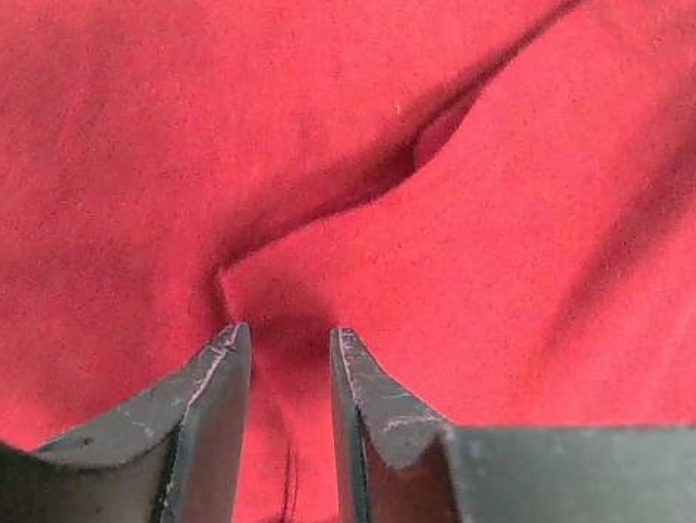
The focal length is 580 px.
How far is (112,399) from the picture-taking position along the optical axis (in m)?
0.154

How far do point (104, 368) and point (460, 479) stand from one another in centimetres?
13.4

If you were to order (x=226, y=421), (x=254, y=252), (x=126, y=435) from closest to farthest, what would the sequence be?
(x=126, y=435), (x=226, y=421), (x=254, y=252)

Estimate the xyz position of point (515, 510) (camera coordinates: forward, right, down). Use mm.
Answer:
(33, 10, 14)

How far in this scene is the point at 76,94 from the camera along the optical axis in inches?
4.95

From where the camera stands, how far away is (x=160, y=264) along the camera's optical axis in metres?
0.145

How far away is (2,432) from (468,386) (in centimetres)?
13.5

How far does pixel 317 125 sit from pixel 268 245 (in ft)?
0.107

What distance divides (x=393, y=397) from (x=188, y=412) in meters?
0.033

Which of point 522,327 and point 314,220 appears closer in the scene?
point 314,220

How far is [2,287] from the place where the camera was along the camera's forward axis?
0.137 meters

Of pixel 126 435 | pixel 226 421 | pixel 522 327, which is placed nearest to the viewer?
pixel 126 435

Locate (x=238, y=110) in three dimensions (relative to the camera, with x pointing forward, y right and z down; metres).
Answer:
(0.136, -0.026, -0.036)

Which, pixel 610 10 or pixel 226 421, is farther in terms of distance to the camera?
pixel 610 10

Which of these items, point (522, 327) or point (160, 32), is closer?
point (160, 32)

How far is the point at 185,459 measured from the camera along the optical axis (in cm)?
8.7

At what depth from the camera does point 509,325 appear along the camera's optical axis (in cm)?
17.5

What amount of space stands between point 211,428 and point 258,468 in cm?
6.8

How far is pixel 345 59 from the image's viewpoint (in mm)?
138

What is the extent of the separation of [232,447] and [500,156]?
103mm

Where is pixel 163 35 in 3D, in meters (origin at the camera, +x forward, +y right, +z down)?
(0.126, -0.041, -0.050)

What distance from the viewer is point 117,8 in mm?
122

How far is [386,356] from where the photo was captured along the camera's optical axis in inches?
6.57
